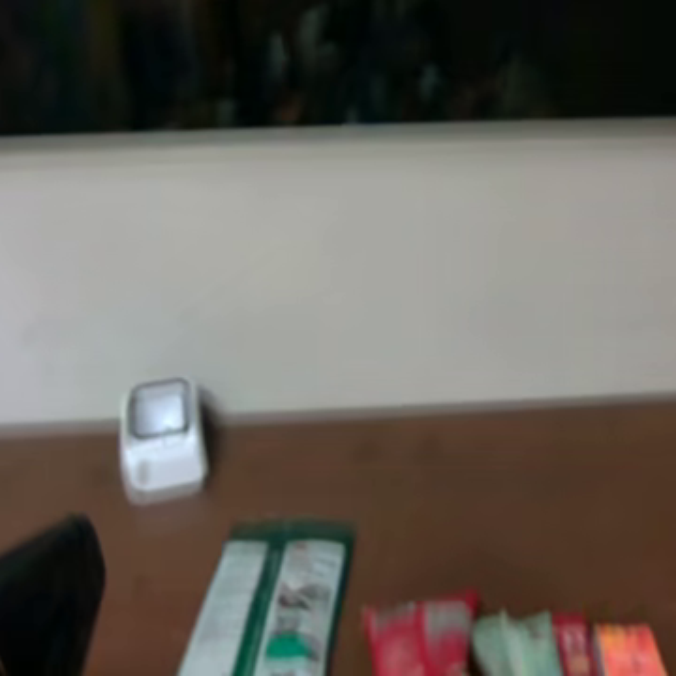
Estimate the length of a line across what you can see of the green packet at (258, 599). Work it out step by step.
Physical span ≈ 13.2 cm
Endpoints: (208, 588), (337, 616)
Apparent span = √((337 - 208)² + (616 - 588)²) = 132 px
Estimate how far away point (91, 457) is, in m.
0.786
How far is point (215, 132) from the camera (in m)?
0.663
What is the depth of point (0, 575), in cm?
7.3
